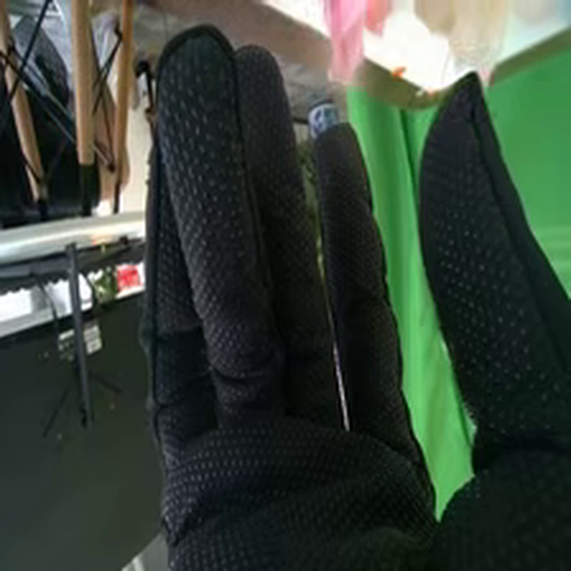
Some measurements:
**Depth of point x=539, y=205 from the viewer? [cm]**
Around 90.4 cm.

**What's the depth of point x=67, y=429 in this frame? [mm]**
Around 633 mm.

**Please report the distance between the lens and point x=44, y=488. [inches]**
Around 23.7 in.

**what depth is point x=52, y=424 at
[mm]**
Around 615 mm.

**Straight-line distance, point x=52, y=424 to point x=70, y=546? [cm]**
Around 15.8 cm.

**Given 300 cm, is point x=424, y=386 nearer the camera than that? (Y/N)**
Y.

